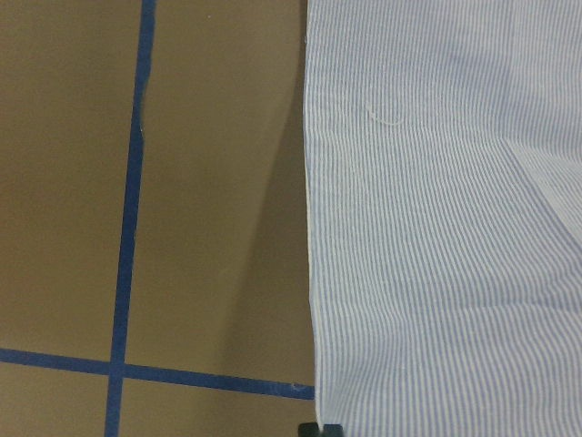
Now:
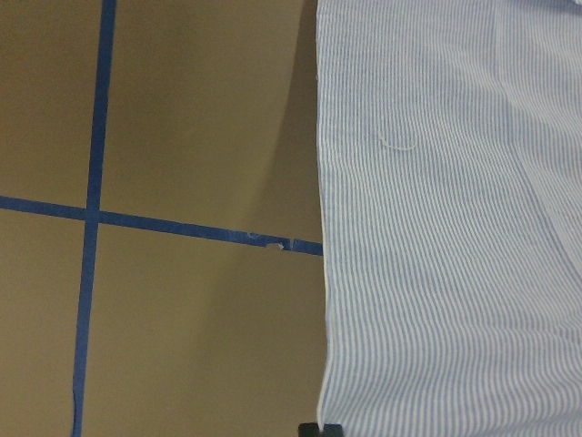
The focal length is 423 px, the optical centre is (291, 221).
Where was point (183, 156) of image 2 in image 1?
[216, 299]
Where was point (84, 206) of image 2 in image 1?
[107, 359]
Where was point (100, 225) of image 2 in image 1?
[125, 380]
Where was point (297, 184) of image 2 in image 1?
hidden
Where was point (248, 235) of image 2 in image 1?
[292, 386]
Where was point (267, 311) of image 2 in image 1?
out of view
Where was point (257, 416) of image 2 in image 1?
out of view
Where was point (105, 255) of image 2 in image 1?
[131, 414]
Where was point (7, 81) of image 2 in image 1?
[30, 229]
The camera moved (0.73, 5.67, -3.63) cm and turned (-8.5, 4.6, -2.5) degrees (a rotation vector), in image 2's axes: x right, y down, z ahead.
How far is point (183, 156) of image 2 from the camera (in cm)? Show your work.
In image 1: (216, 299)
Lens distortion: small
Without the rotation = (216, 299) rotated by (8.5, -4.6, 2.5) degrees = (180, 232)
Shift in y = 232 - 156 = 76 px
Pixels from centre = 232 - 221 = 11 px
Depth = (focal length × move down - pixels from centre × move ahead) / shift = (423 × 5.67 - 11 × (-3.63)) / 76 = (2398.41 - (-39.93)) / 76 = 2438.34 / 76 = 32.1 cm
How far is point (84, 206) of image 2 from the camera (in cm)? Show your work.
In image 1: (107, 359)
Lens distortion: small
Without the rotation = (107, 359) rotated by (8.5, -4.6, 2.5) degrees = (68, 287)
Shift in y = 287 - 206 = 81 px
Pixels from centre = 287 - 221 = 66 px
Depth = (focal length × move down - pixels from centre × move ahead) / shift = (423 × 5.67 - 66 × (-3.63)) / 81 = (2398.41 - (-239.58)) / 81 = 2637.99 / 81 = 32.6 cm
